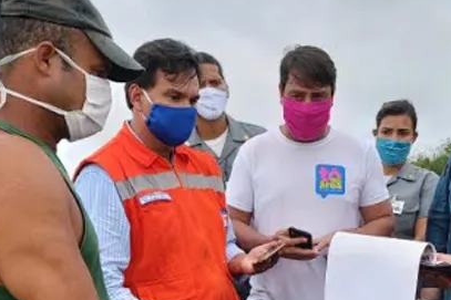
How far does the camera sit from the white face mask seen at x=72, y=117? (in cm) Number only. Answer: 119
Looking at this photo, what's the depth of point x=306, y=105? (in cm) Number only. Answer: 200
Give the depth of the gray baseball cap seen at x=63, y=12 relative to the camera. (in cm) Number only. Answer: 114
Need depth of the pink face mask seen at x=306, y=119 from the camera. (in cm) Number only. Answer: 201
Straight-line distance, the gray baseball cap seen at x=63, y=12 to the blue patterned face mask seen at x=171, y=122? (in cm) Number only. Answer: 58
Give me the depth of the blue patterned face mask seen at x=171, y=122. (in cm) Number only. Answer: 171
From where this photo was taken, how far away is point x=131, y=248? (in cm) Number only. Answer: 165
